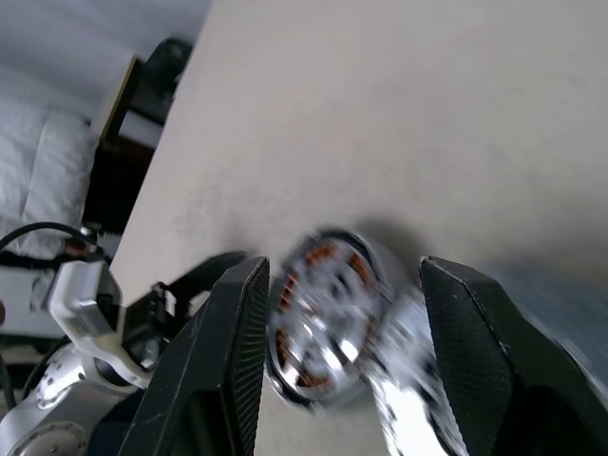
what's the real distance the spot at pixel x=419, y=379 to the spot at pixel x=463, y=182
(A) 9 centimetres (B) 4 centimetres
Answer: (A)
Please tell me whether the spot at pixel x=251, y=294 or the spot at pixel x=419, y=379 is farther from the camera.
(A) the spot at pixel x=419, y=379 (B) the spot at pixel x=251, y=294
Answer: (A)
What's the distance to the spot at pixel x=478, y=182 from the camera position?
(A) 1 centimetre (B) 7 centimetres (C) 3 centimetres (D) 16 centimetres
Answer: (D)
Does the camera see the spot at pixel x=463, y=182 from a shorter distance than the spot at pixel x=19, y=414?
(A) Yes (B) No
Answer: (A)
